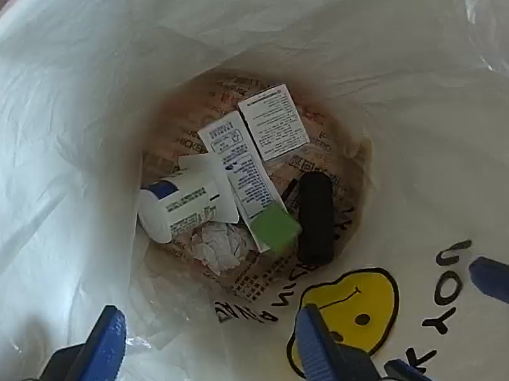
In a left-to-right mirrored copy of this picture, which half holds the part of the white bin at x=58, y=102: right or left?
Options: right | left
right
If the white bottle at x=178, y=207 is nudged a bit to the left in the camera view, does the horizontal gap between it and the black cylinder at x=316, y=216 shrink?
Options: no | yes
no
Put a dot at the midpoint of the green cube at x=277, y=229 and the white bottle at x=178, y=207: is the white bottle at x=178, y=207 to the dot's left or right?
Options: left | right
left
